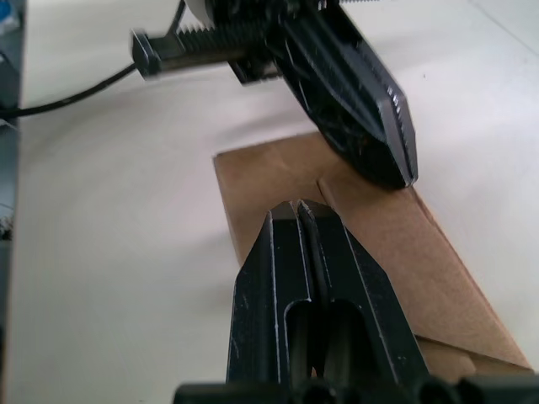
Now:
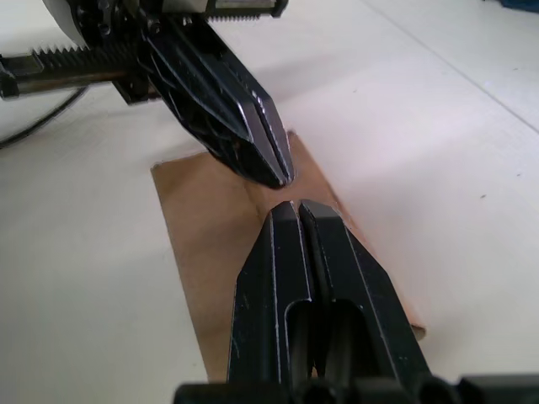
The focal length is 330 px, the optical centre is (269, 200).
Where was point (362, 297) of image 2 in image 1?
on the gripper
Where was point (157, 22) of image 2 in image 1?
moved
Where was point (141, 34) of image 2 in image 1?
moved
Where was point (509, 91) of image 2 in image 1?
out of view
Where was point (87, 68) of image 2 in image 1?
moved
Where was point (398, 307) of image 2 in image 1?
on the gripper
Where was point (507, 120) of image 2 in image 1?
out of view
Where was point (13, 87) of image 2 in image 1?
moved
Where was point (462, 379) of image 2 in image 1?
on the gripper
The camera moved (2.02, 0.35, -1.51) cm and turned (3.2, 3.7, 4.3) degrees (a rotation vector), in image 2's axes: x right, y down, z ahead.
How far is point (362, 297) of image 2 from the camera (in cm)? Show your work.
Match in image 1: it moves with the camera, so can't triangulate
Estimated depth ≈ 6.1 cm
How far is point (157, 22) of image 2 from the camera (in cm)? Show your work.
Match in image 1: it moved, so can't triangulate
Estimated depth ≈ 11.5 cm
